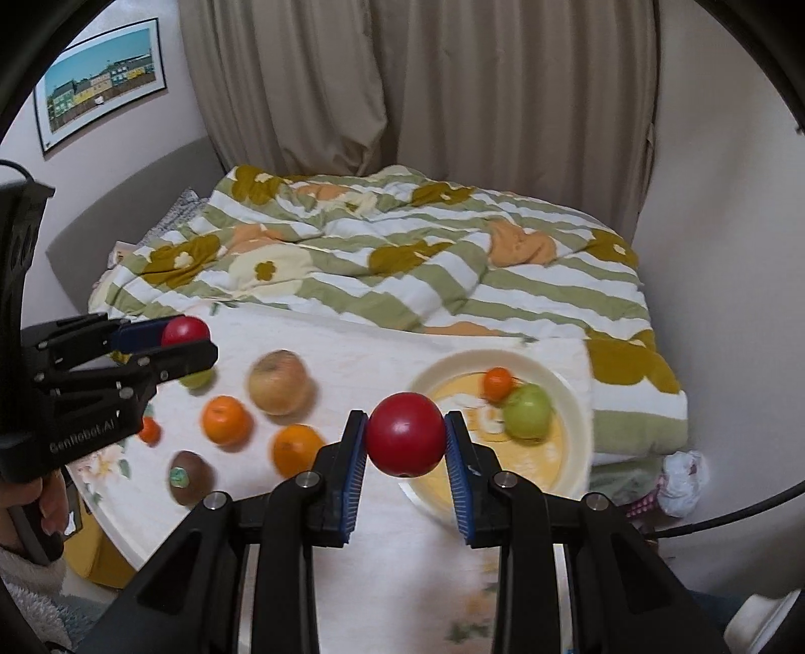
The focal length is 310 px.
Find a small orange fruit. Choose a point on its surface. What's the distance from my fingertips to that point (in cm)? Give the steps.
Where the fingertips would meet: pixel (405, 429), depth: about 12.9 cm
Small orange fruit: pixel (497, 383), depth: about 30.2 cm
Ahead = object depth - fingertip depth = 30.2 - 12.9 = 17.3 cm
Right of the fingertips: about 9.4 cm
Down from the fingertips: about 0.3 cm
Straight-line distance = sqrt(ahead^2 + right^2 + down^2) = sqrt(17.3^2 + 9.4^2 + 0.3^2) = 19.7 cm
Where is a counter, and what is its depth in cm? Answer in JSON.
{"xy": [393, 352], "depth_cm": 38.1}
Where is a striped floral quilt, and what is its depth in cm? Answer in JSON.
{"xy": [403, 252], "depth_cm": 77.5}
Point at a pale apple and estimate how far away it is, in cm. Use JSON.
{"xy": [278, 383], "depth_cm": 29.1}
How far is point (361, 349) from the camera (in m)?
0.386
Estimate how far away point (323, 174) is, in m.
1.283
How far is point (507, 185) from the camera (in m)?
1.179
